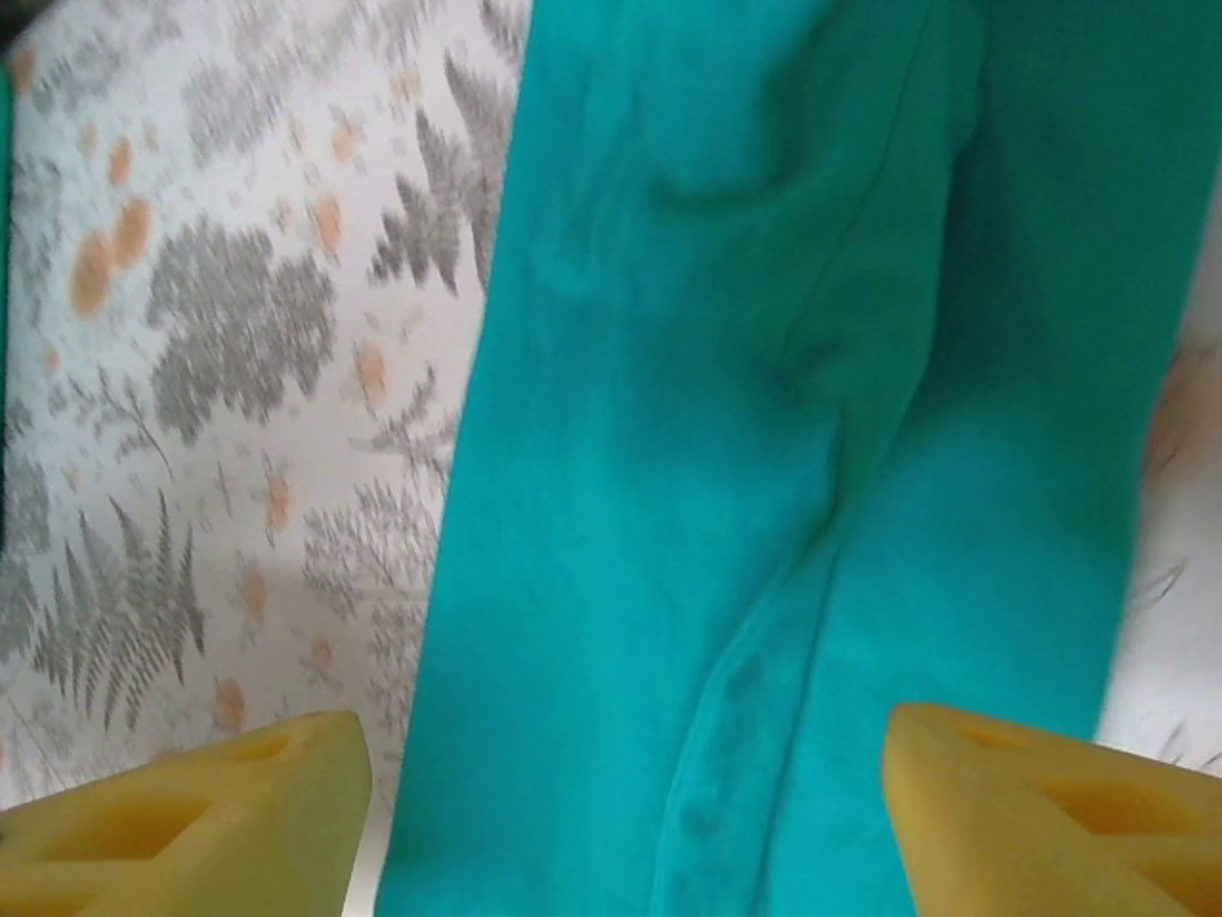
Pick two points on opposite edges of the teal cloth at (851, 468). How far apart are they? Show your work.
Actual size ≈ 15.1 cm
Edges: (467, 401), (1133, 518)
Size in pixels = sqrt((1133 - 467)^2 + (518 - 401)^2) = 676 px
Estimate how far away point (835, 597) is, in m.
0.146
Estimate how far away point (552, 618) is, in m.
0.186
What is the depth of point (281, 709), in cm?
25.0
